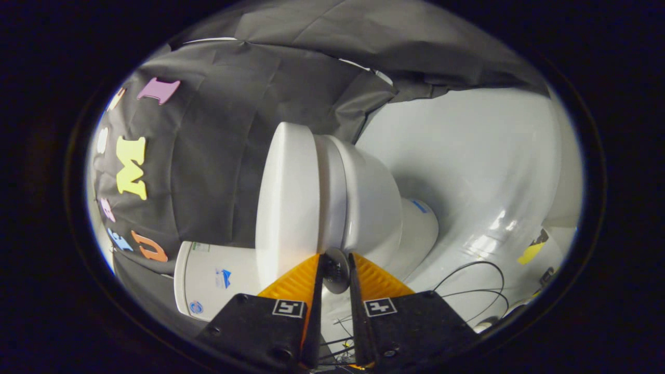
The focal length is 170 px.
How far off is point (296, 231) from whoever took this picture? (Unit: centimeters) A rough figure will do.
15 cm.
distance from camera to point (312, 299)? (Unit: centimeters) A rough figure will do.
8 cm.
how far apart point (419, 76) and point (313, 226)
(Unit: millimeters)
807 mm.
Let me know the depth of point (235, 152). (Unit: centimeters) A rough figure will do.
76 cm.
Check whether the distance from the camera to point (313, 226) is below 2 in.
Nope.
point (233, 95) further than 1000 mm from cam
Nope.
